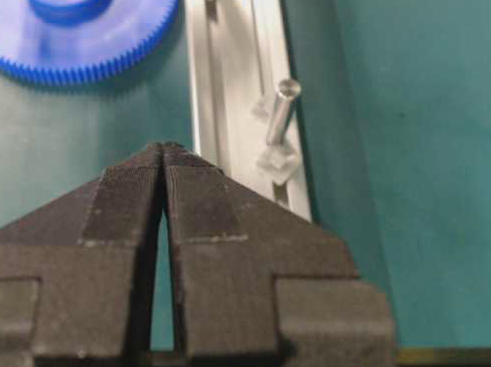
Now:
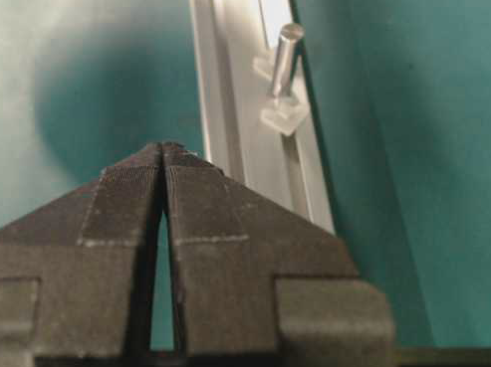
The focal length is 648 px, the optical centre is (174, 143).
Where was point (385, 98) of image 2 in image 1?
[375, 148]
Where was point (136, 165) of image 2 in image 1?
on the gripper
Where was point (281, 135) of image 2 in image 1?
[273, 184]
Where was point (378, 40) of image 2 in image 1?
[371, 88]
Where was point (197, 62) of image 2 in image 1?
[193, 103]
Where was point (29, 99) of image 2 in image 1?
[23, 130]
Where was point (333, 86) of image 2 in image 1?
[324, 132]
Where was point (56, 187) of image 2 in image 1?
hidden
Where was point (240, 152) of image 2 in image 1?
hidden
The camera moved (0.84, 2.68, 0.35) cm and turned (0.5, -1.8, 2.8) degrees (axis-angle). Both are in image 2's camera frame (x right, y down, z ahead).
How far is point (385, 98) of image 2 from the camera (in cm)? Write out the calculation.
Match in image 1: (375, 148)
Lens distortion: small
Corrected for the turn = (375, 148) rotated by (-0.5, 1.8, -2.8) degrees = (398, 143)
Disparity in y = 143 - 98 = 45 px
Pixels from centre = 143 - 143 = 0 px
Depth = (focal length × move down - pixels from centre × move ahead) / disparity = (648 × 2.68 - 0 × 0.35) / 45 = (1736.64 - 0) / 45 = 1736.64 / 45 = 38.6 cm
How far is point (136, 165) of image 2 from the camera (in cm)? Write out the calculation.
Match in image 1: it moves with the camera, so can't triangulate
Estimated depth ≈ 13.2 cm
